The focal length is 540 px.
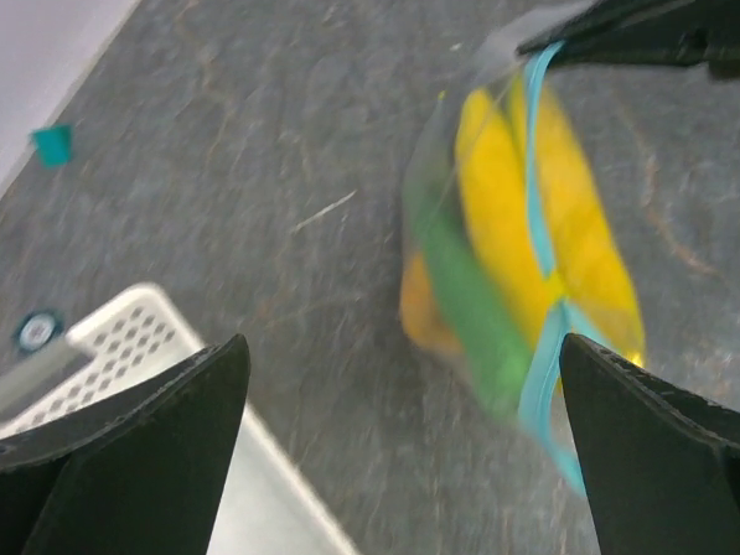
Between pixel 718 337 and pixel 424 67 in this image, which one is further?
pixel 424 67

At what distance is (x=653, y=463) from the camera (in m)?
0.089

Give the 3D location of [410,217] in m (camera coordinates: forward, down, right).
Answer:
(0.473, -0.053, 0.037)

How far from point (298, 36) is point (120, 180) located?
237mm

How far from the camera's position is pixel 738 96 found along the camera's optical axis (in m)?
0.482

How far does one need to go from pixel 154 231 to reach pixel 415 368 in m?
0.271

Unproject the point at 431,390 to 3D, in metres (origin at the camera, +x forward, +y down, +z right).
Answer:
(0.409, 0.087, 0.048)

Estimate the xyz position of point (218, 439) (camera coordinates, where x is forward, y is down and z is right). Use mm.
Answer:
(126, 37, -35)

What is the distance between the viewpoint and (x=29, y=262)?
0.506m

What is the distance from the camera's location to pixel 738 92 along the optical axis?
484 mm

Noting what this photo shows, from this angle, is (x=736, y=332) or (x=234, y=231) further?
(x=234, y=231)

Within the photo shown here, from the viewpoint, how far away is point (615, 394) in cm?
10.5

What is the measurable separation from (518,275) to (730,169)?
35.7 cm

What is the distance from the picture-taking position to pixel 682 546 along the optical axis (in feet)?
0.260

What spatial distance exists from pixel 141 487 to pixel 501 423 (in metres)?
0.338

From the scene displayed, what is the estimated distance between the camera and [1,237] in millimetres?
521

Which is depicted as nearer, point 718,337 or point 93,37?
point 718,337

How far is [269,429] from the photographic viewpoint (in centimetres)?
41.4

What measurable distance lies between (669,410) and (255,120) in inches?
20.27

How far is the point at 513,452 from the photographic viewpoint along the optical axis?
38.2 cm

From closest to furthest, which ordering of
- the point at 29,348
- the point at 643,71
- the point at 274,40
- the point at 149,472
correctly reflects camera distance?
the point at 149,472
the point at 29,348
the point at 643,71
the point at 274,40

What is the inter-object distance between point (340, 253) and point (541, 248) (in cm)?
26.9

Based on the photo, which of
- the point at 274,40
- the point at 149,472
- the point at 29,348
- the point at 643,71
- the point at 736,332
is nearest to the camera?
the point at 149,472
